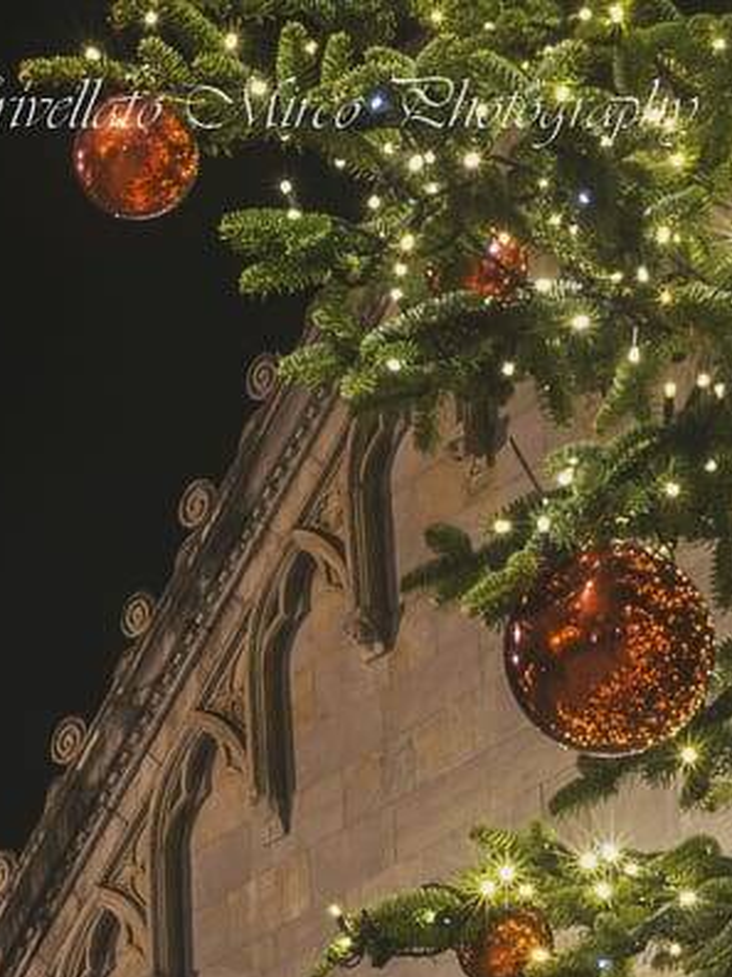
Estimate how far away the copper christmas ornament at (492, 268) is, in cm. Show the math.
Edges: (498, 234), (498, 301)
True size: about 11.5 cm
Size in pixels = 301 - 234 = 67 px
Focal length: about 7820 px
Distance = focal length * true size / size in pixels = 7820 * 11.5 / 67 = 1342.2 cm
